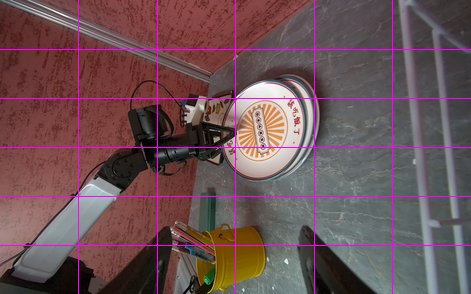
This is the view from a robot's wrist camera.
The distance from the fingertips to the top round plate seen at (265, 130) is 27.8 centimeters.
